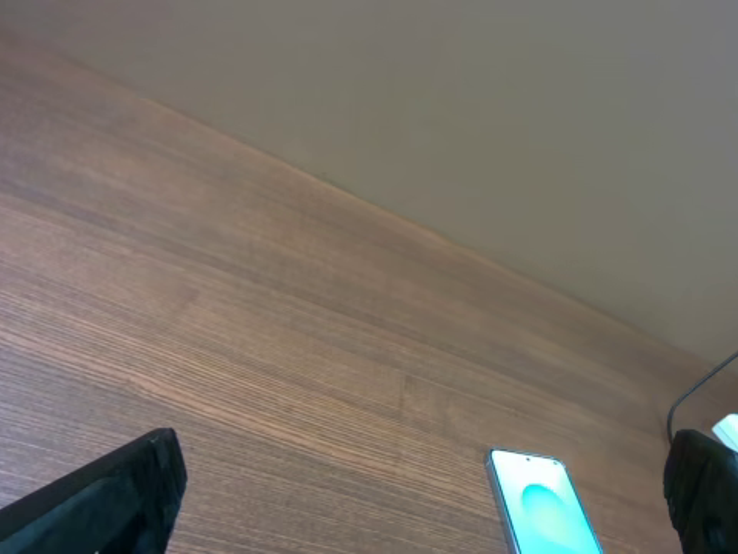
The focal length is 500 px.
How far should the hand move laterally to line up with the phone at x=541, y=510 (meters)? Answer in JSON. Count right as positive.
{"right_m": 0.074}

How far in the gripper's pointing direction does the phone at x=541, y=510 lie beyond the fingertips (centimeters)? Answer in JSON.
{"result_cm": 16.0}

